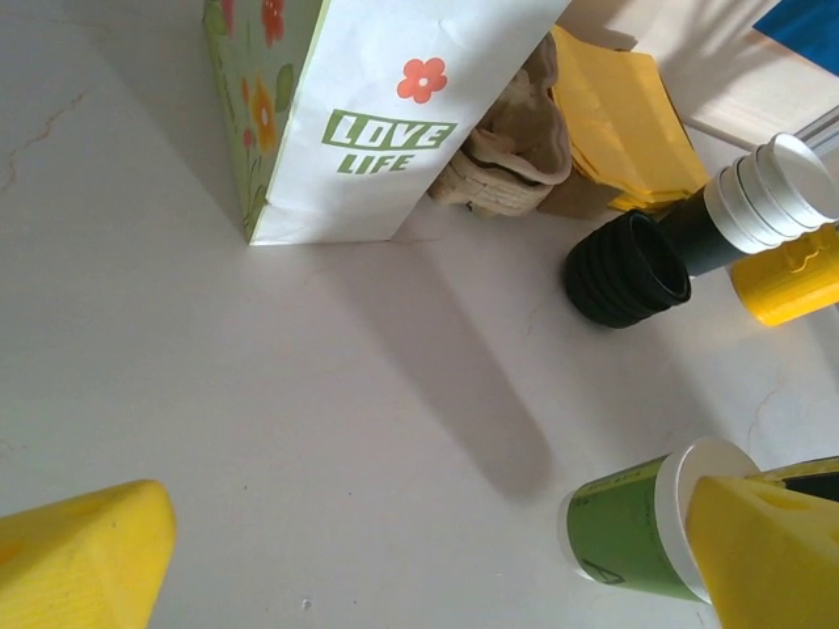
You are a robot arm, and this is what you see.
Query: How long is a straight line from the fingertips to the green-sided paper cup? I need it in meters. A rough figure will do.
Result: It measures 0.24 m.
